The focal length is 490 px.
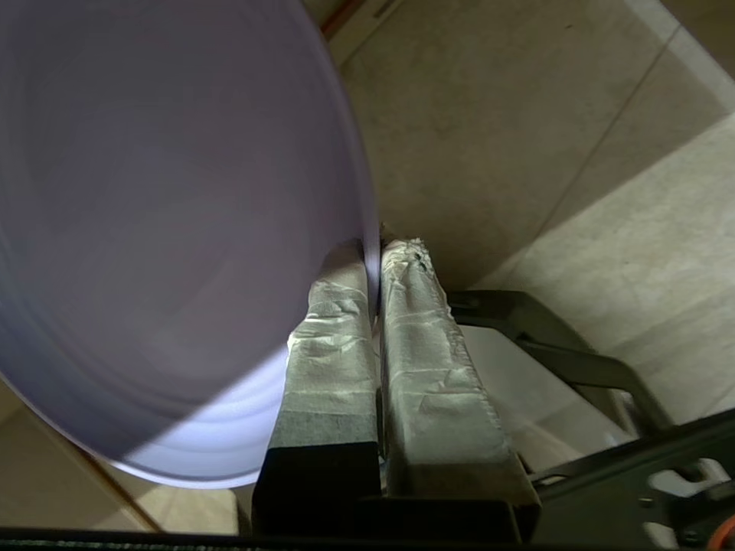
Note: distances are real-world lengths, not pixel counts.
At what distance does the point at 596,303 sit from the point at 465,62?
0.36 meters

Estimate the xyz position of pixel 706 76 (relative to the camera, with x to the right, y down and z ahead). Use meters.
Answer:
(0.372, -0.219, 0.576)

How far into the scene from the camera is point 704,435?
28.6 cm

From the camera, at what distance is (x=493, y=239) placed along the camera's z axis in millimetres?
697

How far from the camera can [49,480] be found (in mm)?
997

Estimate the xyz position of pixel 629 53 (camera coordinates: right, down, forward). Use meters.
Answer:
(0.293, -0.250, 0.581)

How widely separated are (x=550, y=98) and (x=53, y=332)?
1.948 ft

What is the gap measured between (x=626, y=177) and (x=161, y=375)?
0.61 metres

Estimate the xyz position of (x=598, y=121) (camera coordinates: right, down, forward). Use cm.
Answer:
(27.4, -18.4, 61.5)

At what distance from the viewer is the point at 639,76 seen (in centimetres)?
58.9

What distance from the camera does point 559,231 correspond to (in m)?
0.68

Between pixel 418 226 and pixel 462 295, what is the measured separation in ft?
0.60

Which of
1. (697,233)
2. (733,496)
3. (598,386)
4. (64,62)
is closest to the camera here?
(64,62)

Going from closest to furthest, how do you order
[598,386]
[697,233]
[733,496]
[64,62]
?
[64,62]
[733,496]
[598,386]
[697,233]

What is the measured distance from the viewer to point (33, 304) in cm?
19.5

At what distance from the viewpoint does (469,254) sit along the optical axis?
2.339ft

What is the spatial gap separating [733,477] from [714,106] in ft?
1.53

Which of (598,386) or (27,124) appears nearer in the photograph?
(27,124)

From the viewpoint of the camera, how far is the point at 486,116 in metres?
0.64

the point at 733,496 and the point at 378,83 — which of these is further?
the point at 378,83

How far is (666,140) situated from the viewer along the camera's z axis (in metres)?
0.61

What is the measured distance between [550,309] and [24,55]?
0.68 meters
